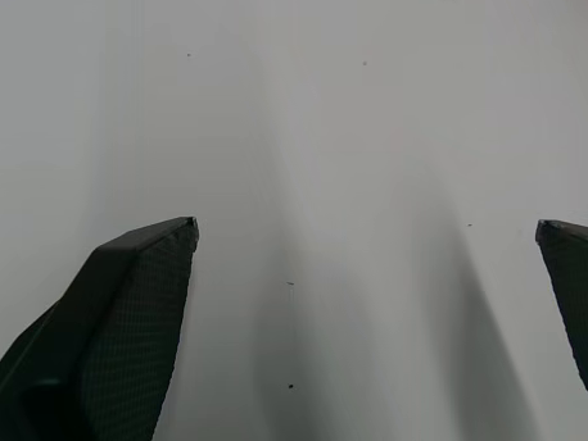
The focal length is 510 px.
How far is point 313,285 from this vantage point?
116 mm

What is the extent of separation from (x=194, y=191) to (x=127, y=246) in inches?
1.87

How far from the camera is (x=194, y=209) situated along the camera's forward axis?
0.12m

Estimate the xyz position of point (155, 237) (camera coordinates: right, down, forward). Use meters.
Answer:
(-0.022, 0.003, 0.084)

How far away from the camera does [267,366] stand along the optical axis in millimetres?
107

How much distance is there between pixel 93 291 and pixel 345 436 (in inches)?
2.37

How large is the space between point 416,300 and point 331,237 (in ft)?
0.08

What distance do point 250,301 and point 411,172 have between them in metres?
0.05

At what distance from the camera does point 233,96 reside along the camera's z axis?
139 millimetres

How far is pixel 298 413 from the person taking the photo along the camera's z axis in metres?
0.10

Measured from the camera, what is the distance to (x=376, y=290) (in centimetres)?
11.6

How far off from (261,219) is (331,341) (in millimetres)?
33

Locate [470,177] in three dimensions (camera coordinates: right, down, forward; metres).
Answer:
(0.047, -0.012, 0.132)

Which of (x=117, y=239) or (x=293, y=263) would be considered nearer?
(x=117, y=239)

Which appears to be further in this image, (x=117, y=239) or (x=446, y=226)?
(x=446, y=226)

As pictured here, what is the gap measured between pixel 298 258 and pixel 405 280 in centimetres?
2.5

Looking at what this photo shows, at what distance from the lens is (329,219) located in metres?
0.12

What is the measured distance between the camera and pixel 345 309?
11.4 centimetres

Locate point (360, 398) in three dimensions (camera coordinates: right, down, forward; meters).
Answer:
(0.014, 0.036, 0.106)

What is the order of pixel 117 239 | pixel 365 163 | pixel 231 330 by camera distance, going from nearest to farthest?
pixel 117 239
pixel 231 330
pixel 365 163

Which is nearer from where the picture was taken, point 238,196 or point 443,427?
point 443,427

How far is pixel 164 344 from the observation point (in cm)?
8.7

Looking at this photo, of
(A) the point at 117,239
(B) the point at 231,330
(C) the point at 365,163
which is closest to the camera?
(A) the point at 117,239
